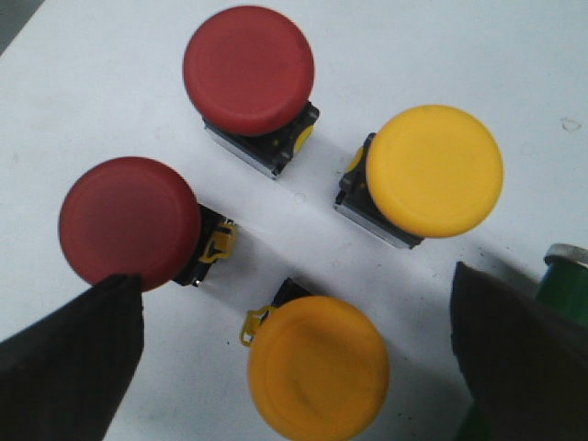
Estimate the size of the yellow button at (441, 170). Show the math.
True span ≈ 3.8 cm
Edge pixels: (367, 170), (502, 170)
Span in pixels = 502 - 367 = 135 px
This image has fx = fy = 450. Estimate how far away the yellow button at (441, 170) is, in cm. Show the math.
Distance = focal length * true span / span in pixels = 450 * 3.8 / 135 = 12.7 cm
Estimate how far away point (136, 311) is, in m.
0.098
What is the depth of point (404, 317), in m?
0.196
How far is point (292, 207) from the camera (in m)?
0.201
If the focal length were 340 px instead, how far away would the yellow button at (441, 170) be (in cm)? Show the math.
Distance = focal length * true span / span in pixels = 340 * 3.8 / 135 = 9.6 cm
